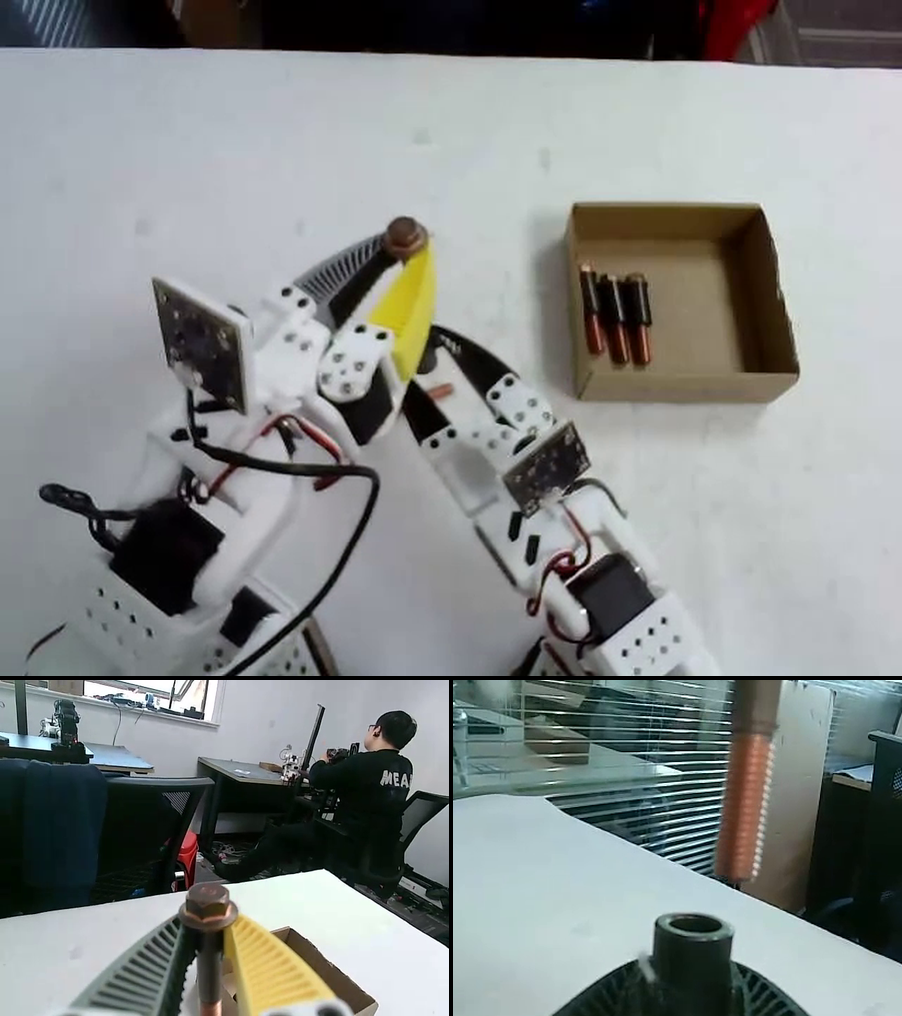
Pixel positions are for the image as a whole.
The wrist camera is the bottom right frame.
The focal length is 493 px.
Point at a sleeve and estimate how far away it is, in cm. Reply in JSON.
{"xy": [691, 992], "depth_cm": 12.6}
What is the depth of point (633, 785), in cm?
96.2
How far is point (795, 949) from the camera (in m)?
0.45
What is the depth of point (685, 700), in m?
0.98
